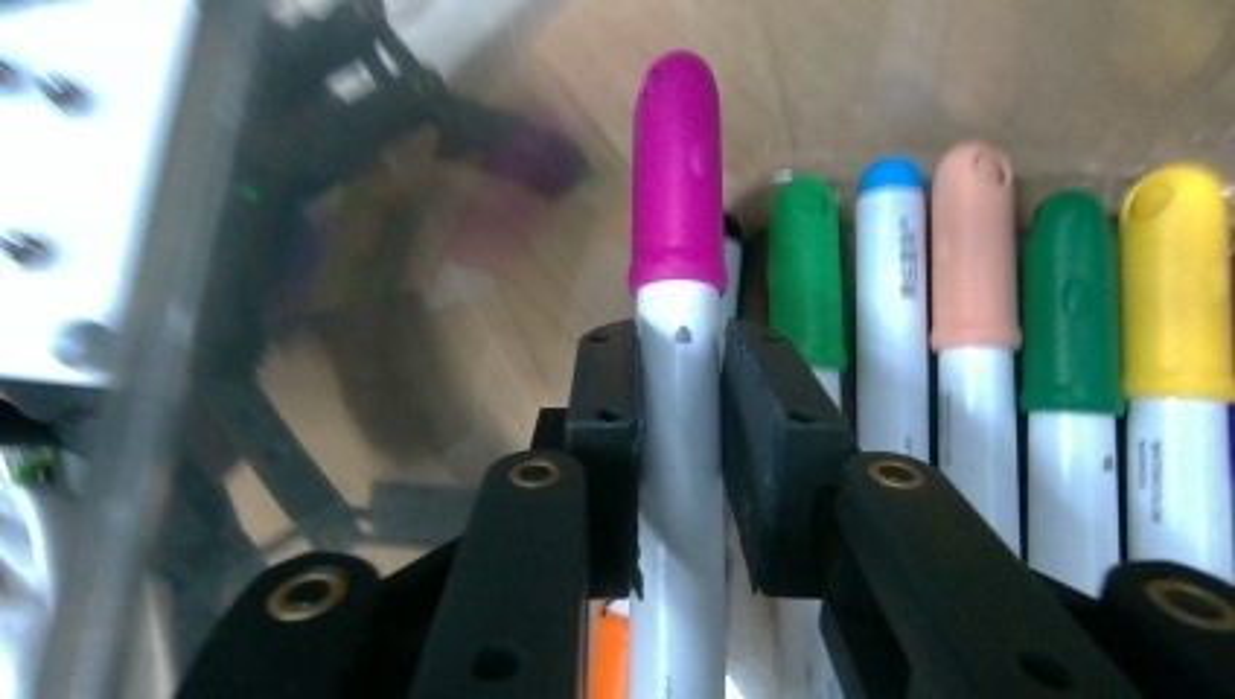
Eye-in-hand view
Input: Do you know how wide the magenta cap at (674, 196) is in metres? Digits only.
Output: 0.017
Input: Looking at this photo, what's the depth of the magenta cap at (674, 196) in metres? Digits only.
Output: 0.116
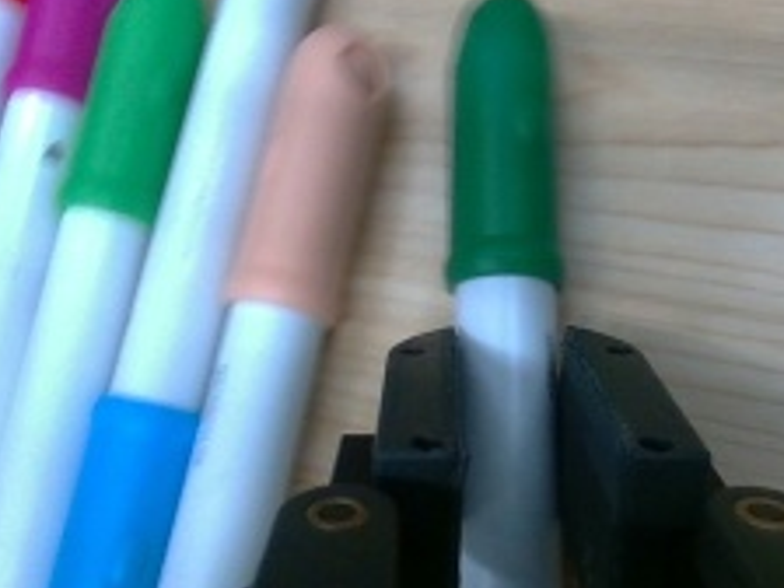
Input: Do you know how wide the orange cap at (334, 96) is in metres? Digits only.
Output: 0.016
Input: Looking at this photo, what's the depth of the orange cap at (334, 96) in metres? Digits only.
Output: 0.115
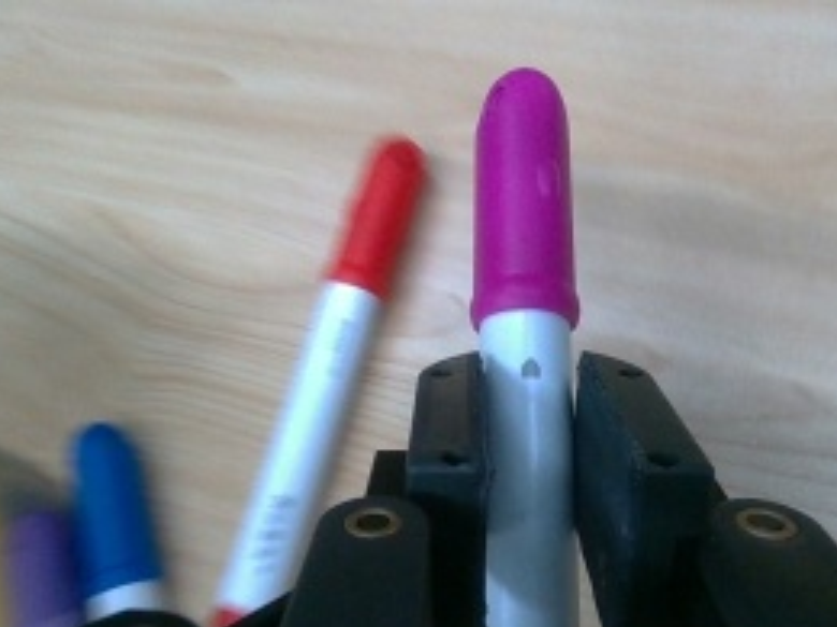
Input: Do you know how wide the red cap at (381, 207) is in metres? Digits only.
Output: 0.014
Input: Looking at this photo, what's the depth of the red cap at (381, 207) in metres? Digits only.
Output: 0.183
